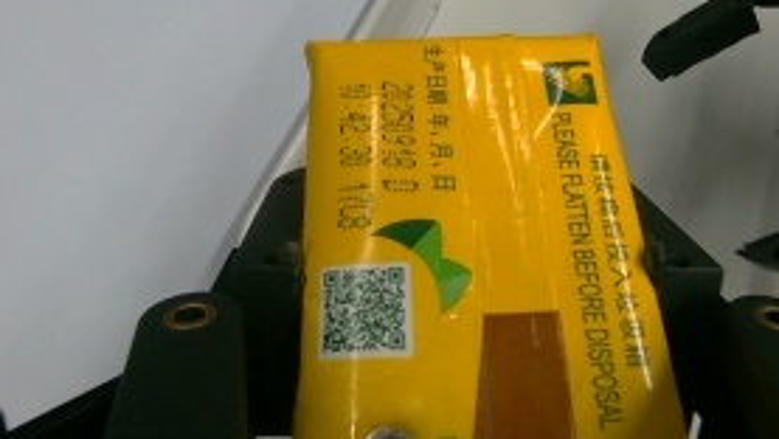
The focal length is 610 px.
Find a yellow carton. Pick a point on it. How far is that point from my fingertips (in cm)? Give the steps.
Where the fingertips would meet: at (446, 215), depth ~ 11.4 cm
Yellow carton: at (490, 403), depth ~ 7.1 cm
Ahead = object depth - fingertip depth = 7.1 - 11.4 = -4.3 cm
Right of the fingertips ~ 0.2 cm
Down from the fingertips ~ 1.9 cm
Total distance = sqrt(ahead**2 + right**2 + down**2) = sqrt((-4.3)**2 + 0.2**2 + 1.9**2) = 4.7 cm
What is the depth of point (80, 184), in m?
0.26
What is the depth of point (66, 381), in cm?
22.8
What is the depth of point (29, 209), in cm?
25.8
